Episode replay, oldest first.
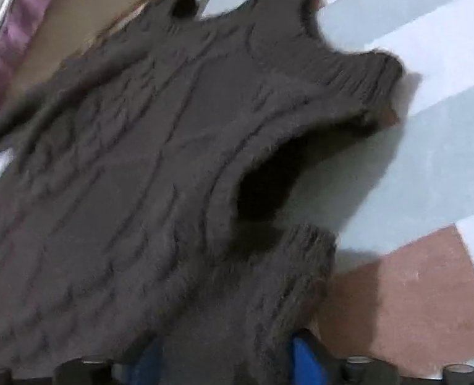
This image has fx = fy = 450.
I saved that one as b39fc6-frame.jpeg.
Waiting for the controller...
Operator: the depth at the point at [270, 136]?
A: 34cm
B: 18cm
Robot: B: 18cm
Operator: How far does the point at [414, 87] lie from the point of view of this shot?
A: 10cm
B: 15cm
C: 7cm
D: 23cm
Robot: D: 23cm
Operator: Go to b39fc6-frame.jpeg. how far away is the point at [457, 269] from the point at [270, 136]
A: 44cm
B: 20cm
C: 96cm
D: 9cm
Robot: D: 9cm
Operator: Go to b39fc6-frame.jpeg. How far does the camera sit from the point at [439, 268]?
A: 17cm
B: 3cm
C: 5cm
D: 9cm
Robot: A: 17cm
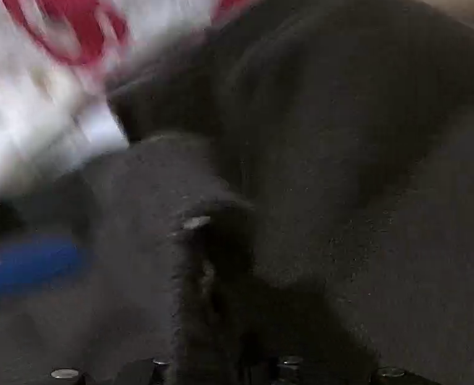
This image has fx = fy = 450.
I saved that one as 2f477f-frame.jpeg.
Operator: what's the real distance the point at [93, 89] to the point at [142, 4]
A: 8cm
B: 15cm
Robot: B: 15cm
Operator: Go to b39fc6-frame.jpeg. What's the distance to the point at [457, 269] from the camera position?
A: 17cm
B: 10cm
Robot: A: 17cm
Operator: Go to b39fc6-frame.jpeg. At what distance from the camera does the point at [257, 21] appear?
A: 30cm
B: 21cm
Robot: A: 30cm
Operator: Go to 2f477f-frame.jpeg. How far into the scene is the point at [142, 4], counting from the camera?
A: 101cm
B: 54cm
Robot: B: 54cm
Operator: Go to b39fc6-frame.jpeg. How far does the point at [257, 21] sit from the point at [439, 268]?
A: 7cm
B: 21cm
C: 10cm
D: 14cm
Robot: B: 21cm
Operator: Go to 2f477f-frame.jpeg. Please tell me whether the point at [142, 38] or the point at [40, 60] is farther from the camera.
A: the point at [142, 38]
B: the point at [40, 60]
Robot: B: the point at [40, 60]
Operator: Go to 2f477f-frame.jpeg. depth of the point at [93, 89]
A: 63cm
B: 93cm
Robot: A: 63cm
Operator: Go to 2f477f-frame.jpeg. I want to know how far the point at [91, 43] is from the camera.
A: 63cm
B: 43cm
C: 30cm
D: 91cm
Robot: A: 63cm
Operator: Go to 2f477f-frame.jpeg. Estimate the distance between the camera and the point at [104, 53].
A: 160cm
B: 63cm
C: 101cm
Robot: B: 63cm
